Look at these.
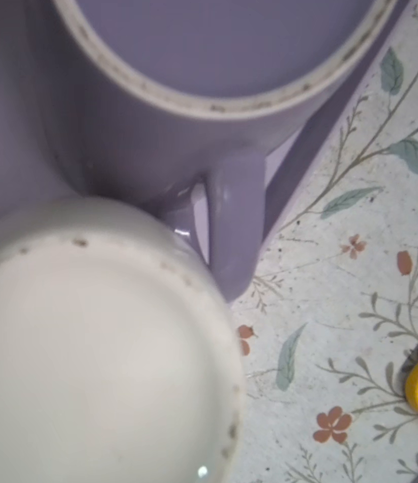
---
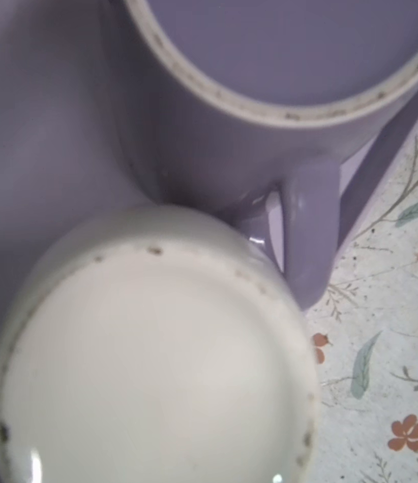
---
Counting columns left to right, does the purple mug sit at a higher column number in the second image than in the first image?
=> Yes
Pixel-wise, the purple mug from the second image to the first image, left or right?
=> Left
